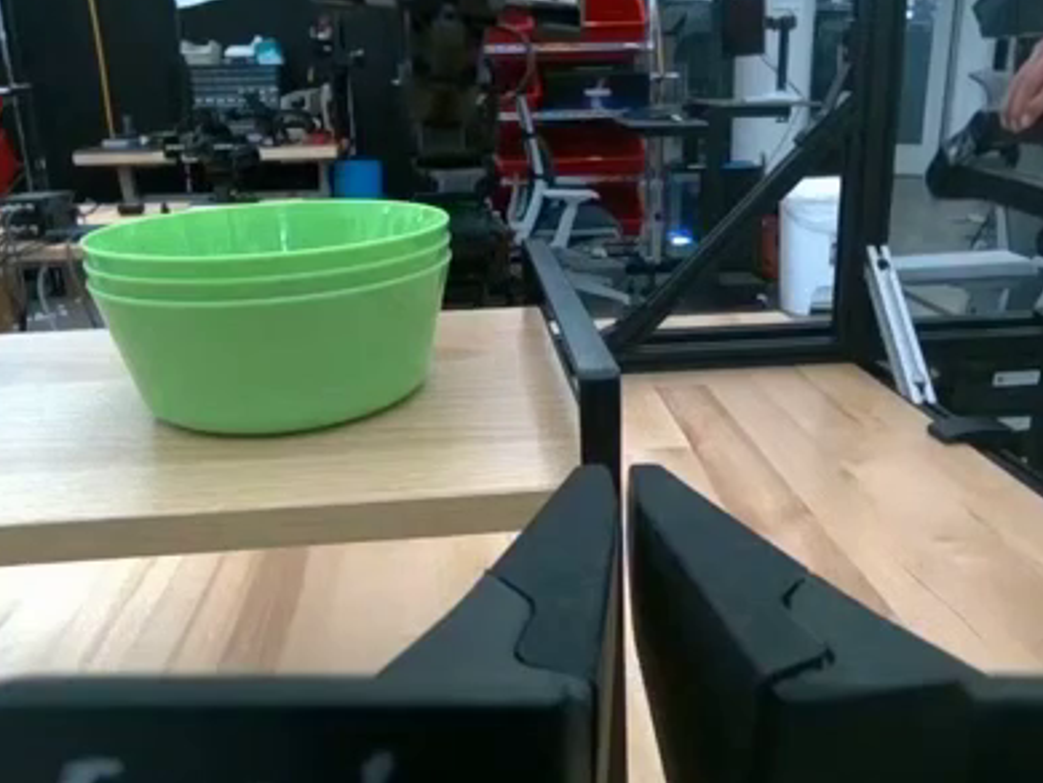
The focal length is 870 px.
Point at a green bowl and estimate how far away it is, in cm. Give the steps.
Pixel: (260, 364)
Edges: (128, 366), (431, 340)
Size in the image = √((431 − 128)² + (366 − 340)²) = 304 px
Actual size ≈ 9.3 cm
Distance = focal length × actual size ÷ size in the image = 870 × 9.3 ÷ 304 = 26.6 cm
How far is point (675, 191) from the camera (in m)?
3.874
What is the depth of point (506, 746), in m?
0.034
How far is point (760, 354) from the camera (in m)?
0.798
